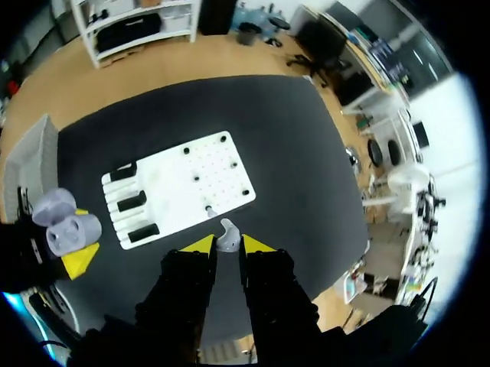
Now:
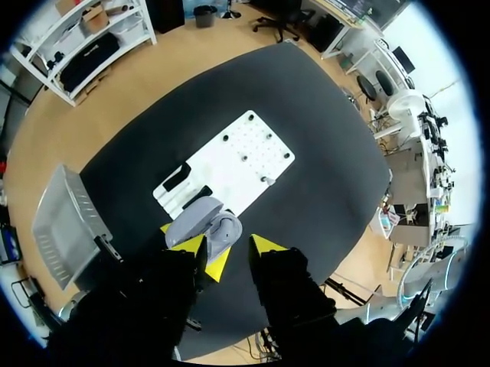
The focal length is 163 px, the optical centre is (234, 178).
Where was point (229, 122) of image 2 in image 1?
[198, 136]
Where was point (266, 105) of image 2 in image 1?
[247, 132]
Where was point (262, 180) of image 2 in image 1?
[206, 208]
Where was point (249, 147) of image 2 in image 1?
[208, 170]
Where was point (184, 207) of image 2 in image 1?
[118, 203]
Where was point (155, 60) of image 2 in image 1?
[183, 56]
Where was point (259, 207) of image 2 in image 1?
[193, 236]
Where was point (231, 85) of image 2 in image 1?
[220, 99]
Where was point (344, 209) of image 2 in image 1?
[296, 272]
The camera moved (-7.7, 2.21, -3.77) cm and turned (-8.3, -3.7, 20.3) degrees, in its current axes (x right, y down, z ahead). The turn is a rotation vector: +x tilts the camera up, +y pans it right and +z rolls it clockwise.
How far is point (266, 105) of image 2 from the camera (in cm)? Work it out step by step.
In image 1: (247, 132)
Lens distortion: too large to triangulate
Estimated depth ~ 37.6 cm
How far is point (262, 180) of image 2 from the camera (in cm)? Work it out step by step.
In image 1: (206, 208)
Lens distortion: small
With the camera's turn undone = (206, 208) rotated by (8.3, 3.7, -20.3) degrees = (225, 190)
Shift in x = 225 - 262 = -37 px
Pixels from centre = 225 - 234 = -9 px
Depth = (focal length * move right - pixels from centre * move ahead) / shift = (163 * (-7.7) - (-9) * (-3.77)) / (-37) = (-1255.1 - 33.93) / (-37) = -1289.03 / (-37) = 34.8 cm
